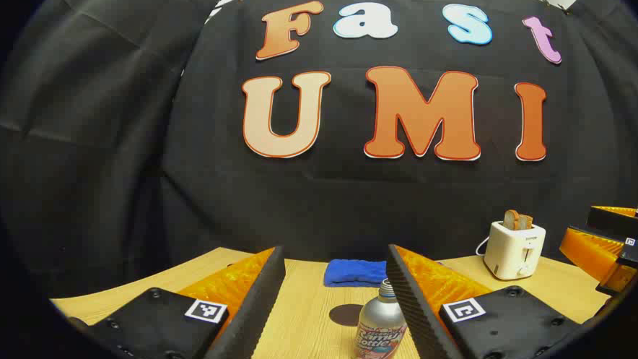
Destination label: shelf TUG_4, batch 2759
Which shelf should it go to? It should go to shelf TUG_4.
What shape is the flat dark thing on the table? It is round.
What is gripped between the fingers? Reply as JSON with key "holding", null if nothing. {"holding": null}
Seen from the camera, which is farther off, point x=185, y=197 or the folded blue cloth located at x=354, y=272? point x=185, y=197
The dark round coaster located at x=345, y=314 vs point x=452, y=251, which is nearer the lens? dark round coaster located at x=345, y=314
Please report the distance between the lens and point x=154, y=171. I need it in cm. Leave out the unit. 76.3
Give me the range from the camera to point x=304, y=82. I need it in cm. Leave out the unit. 66.9
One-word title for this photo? Workspace
